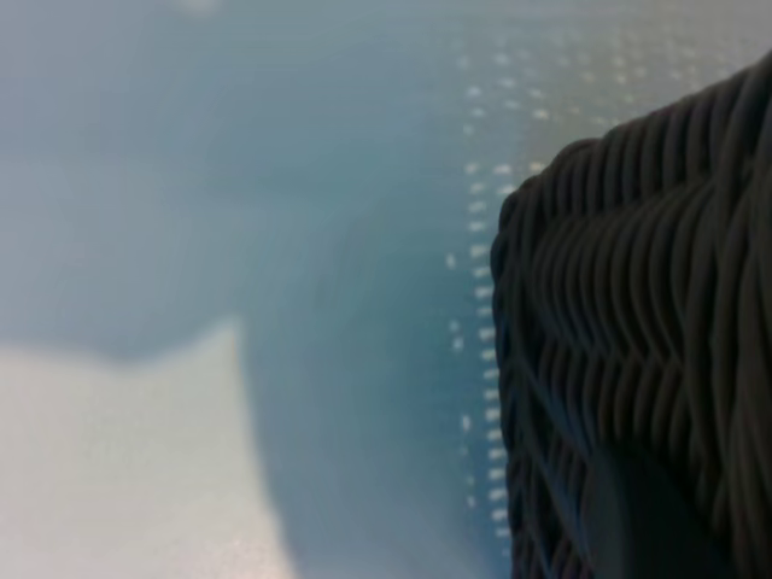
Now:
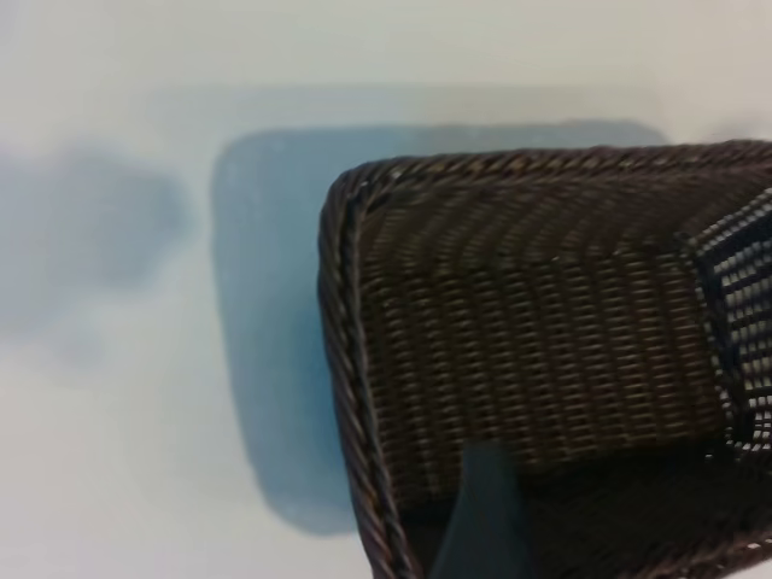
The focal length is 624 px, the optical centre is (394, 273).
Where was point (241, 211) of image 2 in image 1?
[294, 61]
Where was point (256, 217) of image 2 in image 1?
[324, 79]
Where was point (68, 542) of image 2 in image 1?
out of view
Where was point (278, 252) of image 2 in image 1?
[364, 164]
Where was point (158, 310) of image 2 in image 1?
[94, 286]
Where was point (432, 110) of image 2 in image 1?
out of view
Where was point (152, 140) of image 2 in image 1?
out of view
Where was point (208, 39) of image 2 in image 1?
out of view
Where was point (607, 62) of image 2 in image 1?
out of view
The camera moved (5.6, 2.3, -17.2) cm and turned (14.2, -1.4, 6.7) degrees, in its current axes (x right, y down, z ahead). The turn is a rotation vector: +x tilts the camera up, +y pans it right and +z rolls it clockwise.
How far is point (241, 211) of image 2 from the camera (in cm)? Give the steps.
In image 1: (294, 61)
Lens distortion: small
Without the rotation = (294, 61) rotated by (-14.2, 1.4, -6.7) degrees = (300, 235)
Shift in x = 300 − 241 = 59 px
Pixels from centre = 300 − 394 = -94 px
Depth = (focal length × move right − pixels from centre × move ahead) ÷ shift = (624 × 5.6 − (-94) × (-17.2)) ÷ 59 = (3494.4 − 1616.8) ÷ 59 = 1877.6 ÷ 59 = 31.8 cm
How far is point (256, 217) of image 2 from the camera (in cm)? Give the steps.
In image 1: (324, 79)
Lens distortion: small
Without the rotation = (324, 79) rotated by (-14.2, 1.4, -6.7) degrees = (330, 248)
Shift in x = 330 − 256 = 74 px
Pixels from centre = 330 − 394 = -64 px
Depth = (focal length × move right − pixels from centre × move ahead) ÷ shift = (624 × 5.6 − (-64) × (-17.2)) ÷ 74 = (3494.4 − 1100.8) ÷ 74 = 2393.6 ÷ 74 = 32.3 cm
